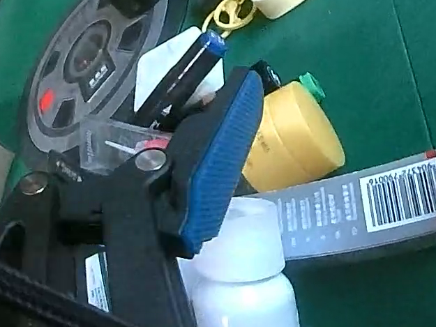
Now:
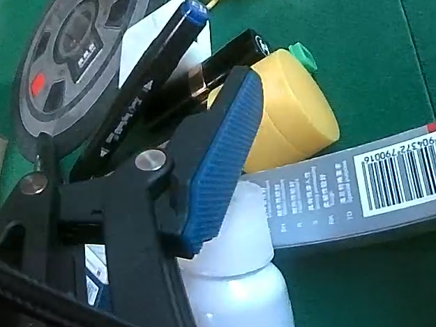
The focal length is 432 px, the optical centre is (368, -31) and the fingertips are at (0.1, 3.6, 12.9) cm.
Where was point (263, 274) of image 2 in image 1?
[274, 282]
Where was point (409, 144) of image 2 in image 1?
[409, 169]
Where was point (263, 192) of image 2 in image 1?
[275, 209]
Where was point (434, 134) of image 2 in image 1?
[431, 161]
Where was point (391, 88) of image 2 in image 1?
[393, 119]
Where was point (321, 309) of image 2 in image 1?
[325, 317]
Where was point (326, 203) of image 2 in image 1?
[333, 220]
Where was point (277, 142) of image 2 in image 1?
[288, 164]
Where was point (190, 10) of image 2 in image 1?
[210, 42]
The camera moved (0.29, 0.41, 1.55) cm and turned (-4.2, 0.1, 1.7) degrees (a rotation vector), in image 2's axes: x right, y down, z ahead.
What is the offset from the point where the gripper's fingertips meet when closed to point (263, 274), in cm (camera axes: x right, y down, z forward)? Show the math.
In image 1: (274, 282)
Lens distortion: too large to triangulate
Depth by eye ≈ 9.2 cm
Right of the camera ≈ -2.8 cm
Down from the camera ≈ 8.2 cm
Offset = (right, down, depth) - fingertips = (-2.8, 8.2, 9.2) - (0.1, 3.6, 12.9) = (-2.9, 4.6, -3.7) cm
Between the fingers? no
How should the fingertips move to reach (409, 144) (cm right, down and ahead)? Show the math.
In image 1: (409, 169)
Lens distortion: too large to triangulate
Depth by eye ≈ 11.3 cm
Right of the camera ≈ 1.1 cm
Down from the camera ≈ 4.9 cm
Offset = (right, down, depth) - fingertips = (1.1, 4.9, 11.3) - (0.1, 3.6, 12.9) = (1.0, 1.3, -1.6) cm
Between the fingers? yes
